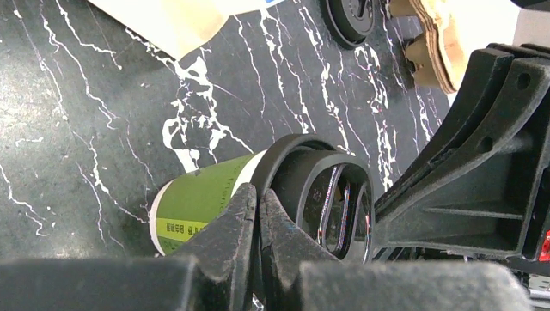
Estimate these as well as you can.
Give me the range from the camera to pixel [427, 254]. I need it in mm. Maybe 498 mm.
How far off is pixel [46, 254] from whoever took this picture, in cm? That's 19.2 cm.
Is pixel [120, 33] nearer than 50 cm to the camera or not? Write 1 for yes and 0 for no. 1
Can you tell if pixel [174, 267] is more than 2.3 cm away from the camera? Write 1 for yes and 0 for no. 1
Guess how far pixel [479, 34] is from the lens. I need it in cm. Its depth is about 62.3 cm.
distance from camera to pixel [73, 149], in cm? Roughly 20.6 cm.
